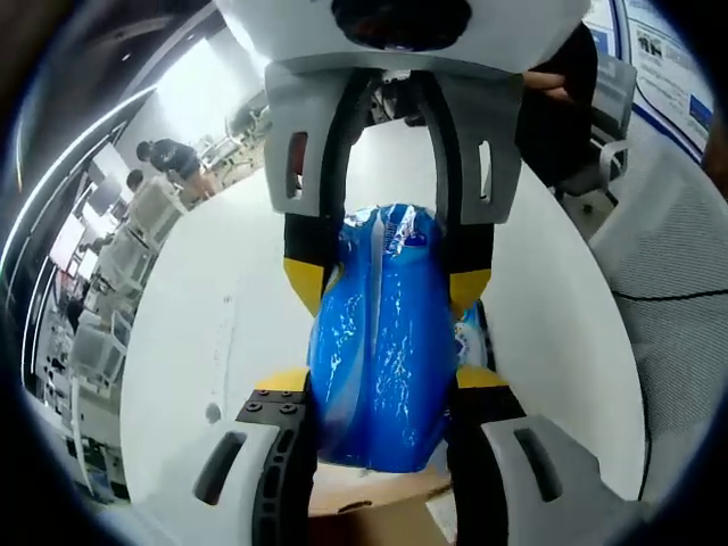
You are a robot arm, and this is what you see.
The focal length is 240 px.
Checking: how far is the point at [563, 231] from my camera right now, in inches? 10.6 in
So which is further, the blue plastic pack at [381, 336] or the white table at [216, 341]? the white table
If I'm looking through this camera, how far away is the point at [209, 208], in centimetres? 67.6 cm
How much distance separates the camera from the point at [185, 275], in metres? 0.496 m
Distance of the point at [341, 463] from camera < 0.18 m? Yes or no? yes
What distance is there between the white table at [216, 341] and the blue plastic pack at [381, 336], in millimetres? 389 mm
